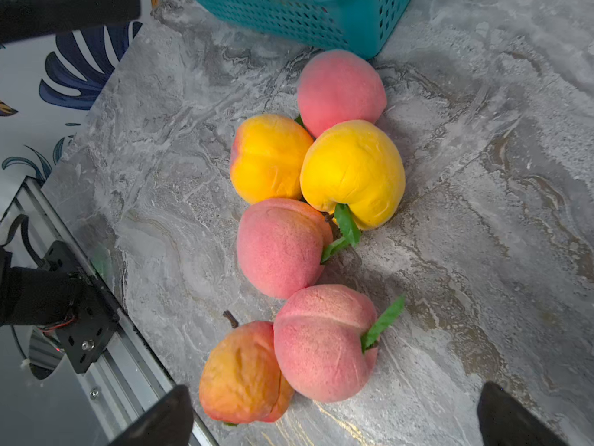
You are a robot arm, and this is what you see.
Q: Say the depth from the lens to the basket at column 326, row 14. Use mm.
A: Roughly 255 millimeters from the viewpoint.
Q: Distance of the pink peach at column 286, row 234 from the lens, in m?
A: It's roughly 0.210 meters from the lens.
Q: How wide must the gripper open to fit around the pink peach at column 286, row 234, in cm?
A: Probably around 6.7 centimeters.
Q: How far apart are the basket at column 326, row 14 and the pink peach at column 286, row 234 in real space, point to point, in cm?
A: Roughly 18.8 centimeters.
